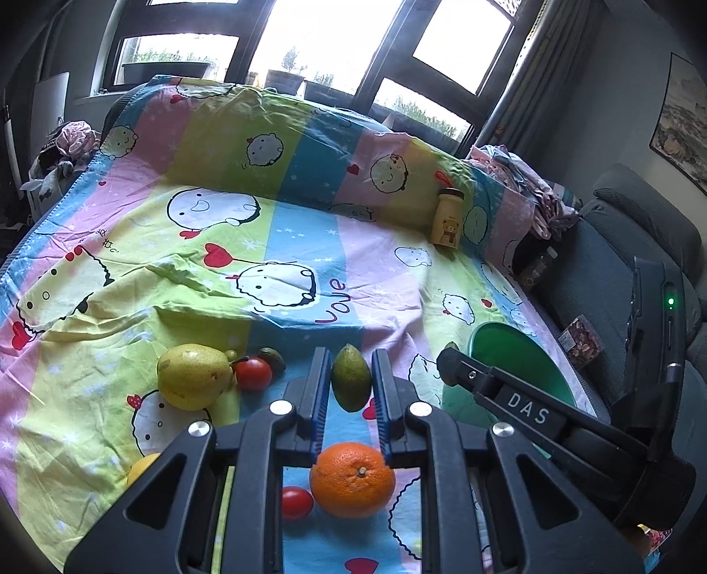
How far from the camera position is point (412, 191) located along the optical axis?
58.1 centimetres

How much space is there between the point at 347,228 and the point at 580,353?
66.2 cm

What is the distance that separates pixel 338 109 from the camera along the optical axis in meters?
0.60

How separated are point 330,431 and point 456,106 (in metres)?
1.47

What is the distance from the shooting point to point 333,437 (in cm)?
21.5

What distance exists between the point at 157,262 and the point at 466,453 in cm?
32.3

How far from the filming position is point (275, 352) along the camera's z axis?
0.791ft

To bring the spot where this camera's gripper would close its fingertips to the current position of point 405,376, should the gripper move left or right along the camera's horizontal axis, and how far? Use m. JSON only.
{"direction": "right", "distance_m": 0.054}

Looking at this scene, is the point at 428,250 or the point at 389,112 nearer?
the point at 428,250

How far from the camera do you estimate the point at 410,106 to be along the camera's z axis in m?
1.12

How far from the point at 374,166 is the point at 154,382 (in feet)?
1.78

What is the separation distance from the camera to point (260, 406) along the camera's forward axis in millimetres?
213

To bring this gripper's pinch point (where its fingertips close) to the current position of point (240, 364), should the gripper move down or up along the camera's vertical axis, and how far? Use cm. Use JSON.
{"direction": "down", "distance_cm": 3.1}

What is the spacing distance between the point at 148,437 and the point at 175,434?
0.03 meters

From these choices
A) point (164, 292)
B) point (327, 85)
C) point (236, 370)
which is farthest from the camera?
point (327, 85)

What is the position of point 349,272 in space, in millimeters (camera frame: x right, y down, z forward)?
(-7, -24, 390)

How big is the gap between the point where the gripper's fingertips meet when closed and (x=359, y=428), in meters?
0.14

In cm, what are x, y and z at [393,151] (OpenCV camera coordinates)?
(8.3, -29.8, 52.9)

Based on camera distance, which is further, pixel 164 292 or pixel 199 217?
pixel 199 217

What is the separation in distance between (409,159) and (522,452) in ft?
1.99

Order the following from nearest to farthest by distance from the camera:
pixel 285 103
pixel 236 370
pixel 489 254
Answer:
pixel 236 370
pixel 285 103
pixel 489 254

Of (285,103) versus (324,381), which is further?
(285,103)

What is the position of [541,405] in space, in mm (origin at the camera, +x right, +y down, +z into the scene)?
(65, 40, 71)

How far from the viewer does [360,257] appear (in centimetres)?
42.4

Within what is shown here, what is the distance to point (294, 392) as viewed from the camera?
3.65 inches

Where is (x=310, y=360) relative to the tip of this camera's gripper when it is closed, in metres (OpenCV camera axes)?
(-0.044, 0.037, 0.133)

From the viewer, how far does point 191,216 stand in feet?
1.17
